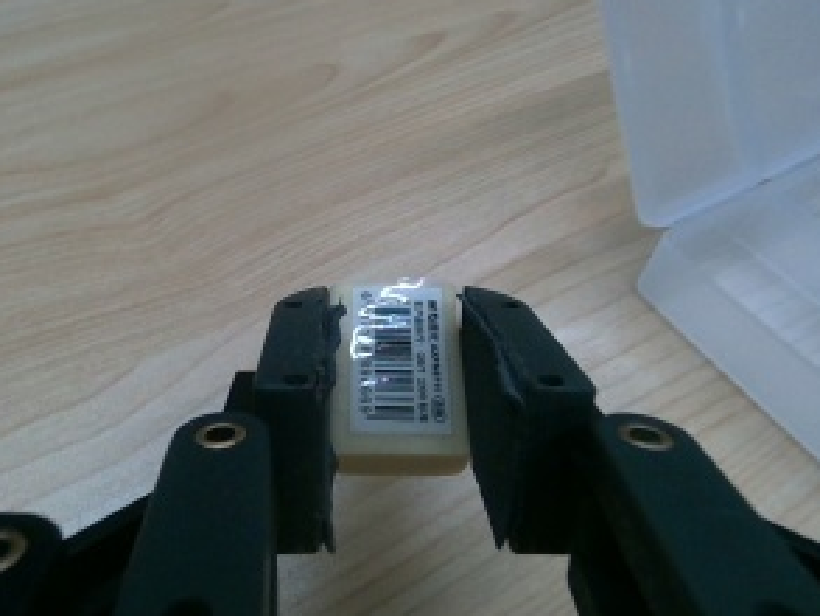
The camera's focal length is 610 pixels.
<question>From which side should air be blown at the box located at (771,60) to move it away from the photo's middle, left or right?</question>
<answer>left</answer>
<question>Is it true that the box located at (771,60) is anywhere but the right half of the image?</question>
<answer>no</answer>
